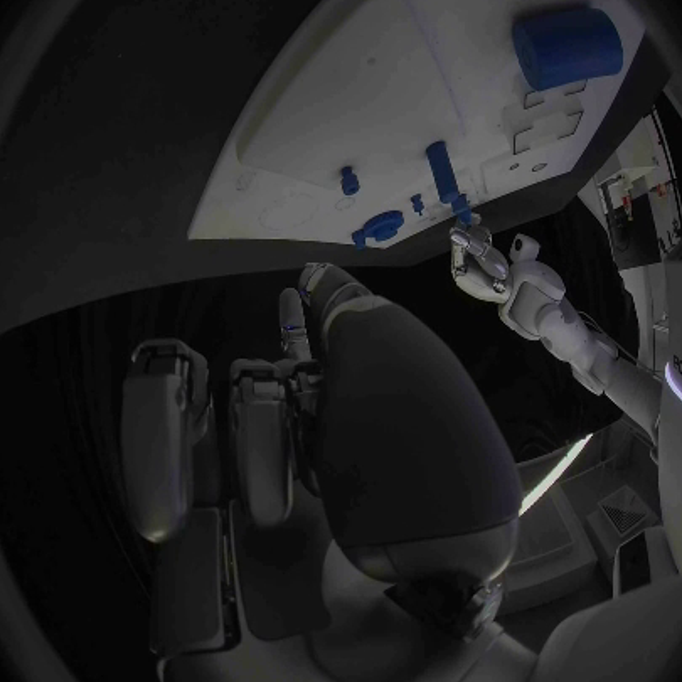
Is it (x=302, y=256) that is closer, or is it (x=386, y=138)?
(x=386, y=138)

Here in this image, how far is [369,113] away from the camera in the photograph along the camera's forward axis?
97 millimetres

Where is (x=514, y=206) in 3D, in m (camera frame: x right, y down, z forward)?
(0.376, -0.234, 0.371)

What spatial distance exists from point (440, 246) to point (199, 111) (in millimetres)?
682

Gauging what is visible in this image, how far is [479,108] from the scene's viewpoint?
0.113 meters

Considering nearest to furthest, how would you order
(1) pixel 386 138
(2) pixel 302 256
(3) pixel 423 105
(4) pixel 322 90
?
(4) pixel 322 90, (3) pixel 423 105, (1) pixel 386 138, (2) pixel 302 256

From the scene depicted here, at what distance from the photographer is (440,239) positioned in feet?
1.809

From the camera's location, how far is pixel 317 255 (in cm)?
37.1

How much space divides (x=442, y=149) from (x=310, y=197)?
4.59 inches

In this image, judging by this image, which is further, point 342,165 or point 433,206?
point 433,206

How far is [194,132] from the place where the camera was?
0.282 feet

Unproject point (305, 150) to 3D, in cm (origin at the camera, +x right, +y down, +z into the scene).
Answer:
(-2.0, -8.7, 11.1)

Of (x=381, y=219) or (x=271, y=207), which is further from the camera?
(x=381, y=219)

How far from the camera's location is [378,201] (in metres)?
0.233

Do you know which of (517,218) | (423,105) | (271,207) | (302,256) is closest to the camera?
(423,105)

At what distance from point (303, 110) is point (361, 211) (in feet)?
0.582

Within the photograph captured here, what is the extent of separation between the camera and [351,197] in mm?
212

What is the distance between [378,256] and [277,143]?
1.508ft

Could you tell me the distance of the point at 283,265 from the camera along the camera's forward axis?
0.361 meters

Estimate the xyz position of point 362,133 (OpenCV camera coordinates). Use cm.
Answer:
(1.3, -9.7, 11.1)

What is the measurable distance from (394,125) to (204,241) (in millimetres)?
189

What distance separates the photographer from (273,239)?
10.05 inches

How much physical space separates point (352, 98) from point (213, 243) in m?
0.182
